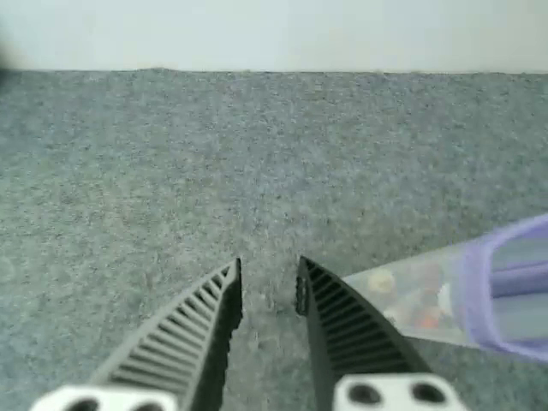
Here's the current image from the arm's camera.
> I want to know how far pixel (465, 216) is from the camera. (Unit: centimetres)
37.1 centimetres
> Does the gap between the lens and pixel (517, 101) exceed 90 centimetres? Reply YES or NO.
NO
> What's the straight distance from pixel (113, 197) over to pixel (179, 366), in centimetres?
30.8 centimetres
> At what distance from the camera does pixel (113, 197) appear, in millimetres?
361 millimetres
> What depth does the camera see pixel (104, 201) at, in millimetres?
358 millimetres
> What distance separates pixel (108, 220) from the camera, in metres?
0.347 metres
